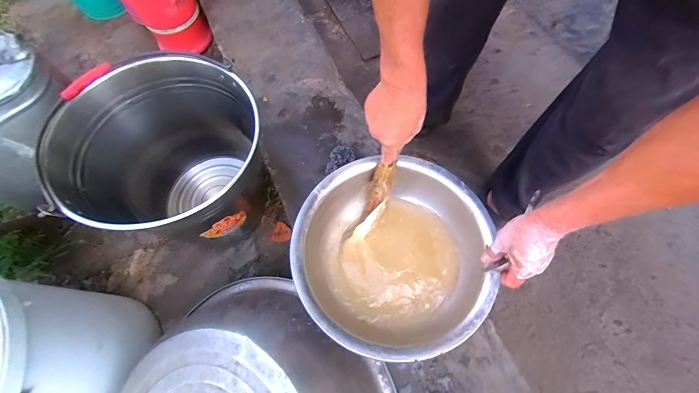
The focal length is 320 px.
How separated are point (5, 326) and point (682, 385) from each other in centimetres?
129.7

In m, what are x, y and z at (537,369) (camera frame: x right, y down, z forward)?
(0.452, 0.416, 0.773)

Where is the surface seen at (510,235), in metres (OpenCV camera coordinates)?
(0.222, 0.054, 0.443)

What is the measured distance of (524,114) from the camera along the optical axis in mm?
1050

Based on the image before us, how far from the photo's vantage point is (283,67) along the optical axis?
78.8cm

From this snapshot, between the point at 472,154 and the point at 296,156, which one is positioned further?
the point at 472,154

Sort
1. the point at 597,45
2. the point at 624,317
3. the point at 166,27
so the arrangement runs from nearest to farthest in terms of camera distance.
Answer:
1. the point at 624,317
2. the point at 166,27
3. the point at 597,45

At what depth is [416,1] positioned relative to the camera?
0.32m

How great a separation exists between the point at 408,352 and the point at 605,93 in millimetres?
487

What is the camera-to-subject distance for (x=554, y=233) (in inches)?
16.06

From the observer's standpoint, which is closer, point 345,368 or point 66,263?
point 345,368

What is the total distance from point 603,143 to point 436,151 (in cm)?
48.6

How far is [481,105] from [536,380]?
798 millimetres

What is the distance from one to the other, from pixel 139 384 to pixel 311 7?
1332 millimetres

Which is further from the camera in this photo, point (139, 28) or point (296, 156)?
point (139, 28)

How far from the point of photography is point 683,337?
78.8cm

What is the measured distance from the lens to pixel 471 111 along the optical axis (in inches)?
41.53

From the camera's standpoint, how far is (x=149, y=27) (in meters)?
0.90

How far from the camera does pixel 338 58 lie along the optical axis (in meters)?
1.18

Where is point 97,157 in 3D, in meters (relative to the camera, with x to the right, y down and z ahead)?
(-0.470, -0.073, 0.598)

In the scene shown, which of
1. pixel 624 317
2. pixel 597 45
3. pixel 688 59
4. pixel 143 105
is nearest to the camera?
pixel 688 59

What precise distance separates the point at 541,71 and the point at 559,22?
168 mm

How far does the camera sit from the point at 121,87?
582 mm
